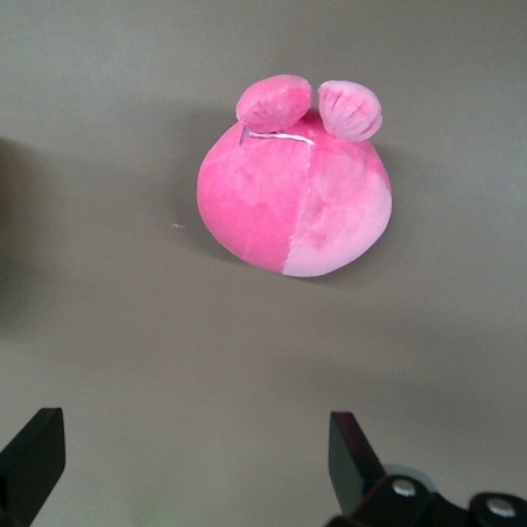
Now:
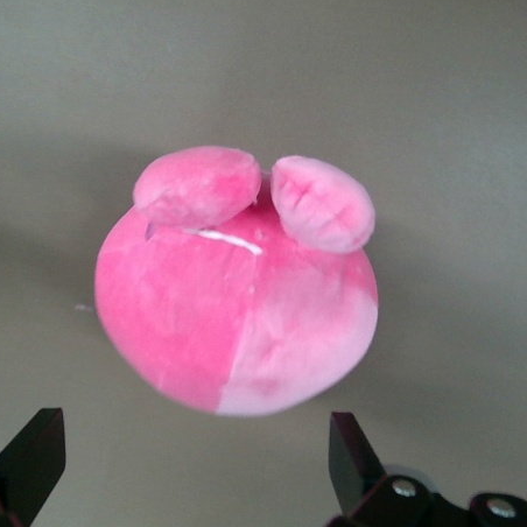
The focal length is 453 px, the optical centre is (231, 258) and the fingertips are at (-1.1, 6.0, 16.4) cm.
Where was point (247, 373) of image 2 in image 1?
[307, 226]
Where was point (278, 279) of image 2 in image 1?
[324, 159]
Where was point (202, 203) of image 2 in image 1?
[280, 105]
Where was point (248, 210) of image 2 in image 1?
[304, 120]
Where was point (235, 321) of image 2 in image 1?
[299, 186]
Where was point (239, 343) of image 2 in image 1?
[302, 201]
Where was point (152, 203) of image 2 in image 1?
[250, 109]
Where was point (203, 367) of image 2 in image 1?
[278, 223]
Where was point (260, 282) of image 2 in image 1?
[314, 160]
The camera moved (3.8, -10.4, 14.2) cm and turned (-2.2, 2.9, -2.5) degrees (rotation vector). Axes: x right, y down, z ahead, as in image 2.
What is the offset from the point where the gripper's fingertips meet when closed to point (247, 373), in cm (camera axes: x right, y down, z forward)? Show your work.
Same point in image 1: (307, 226)
Lens distortion: small
Without the rotation = (307, 226) rotated by (2.2, -2.9, 2.5) degrees = (286, 212)
Parallax in y = 212 − 373 = -161 px
Pixels from centre = 212 − 258 = -46 px
Depth = (focal length × move down − pixels from centre × move ahead) / parallax = (453 × (-10.4) − (-46) × 14.2) / (-161) = (-4711.2 − (-653.2)) / (-161) = -4058 / (-161) = 25.2 cm
Right of the camera = (x − centre x) × depth / focal length = (247 − 231) × 25.2 / 453 = 0.9 cm
Down from the camera = (y − centre y) × depth / focal length = (373 − 258) × 25.2 / 453 = 6.4 cm
Offset = (right, down, depth) − fingertips = (0.9, 6.4, 25.2) − (-1.1, 6.0, 16.4) = (2.0, 0.4, 8.8) cm
Between the fingers? no
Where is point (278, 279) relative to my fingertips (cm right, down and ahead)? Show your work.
Same point in image 1: (324, 159)
Lens distortion: small
Without the rotation = (324, 159) rotated by (2.2, -2.9, 2.5) degrees = (306, 145)
Parallax in y = 145 − 279 = -134 px
Pixels from centre = 145 − 258 = -113 px
Depth = (focal length × move down − pixels from centre × move ahead) / parallax = (453 × (-10.4) − (-113) × 14.2) / (-134) = (-4711.2 − (-1604.6)) / (-134) = -3106.6 / (-134) = 23.2 cm
Right of the camera = (x − centre x) × depth / focal length = (278 − 231) × 23.2 / 453 = 2.4 cm
Down from the camera = (y − centre y) × depth / focal length = (279 − 258) × 23.2 / 453 = 1.1 cm
Offset = (right, down, depth) − fingertips = (2.4, 1.1, 23.2) − (-1.1, 6.0, 16.4) = (3.5, -4.9, 6.8) cm
Between the fingers? no
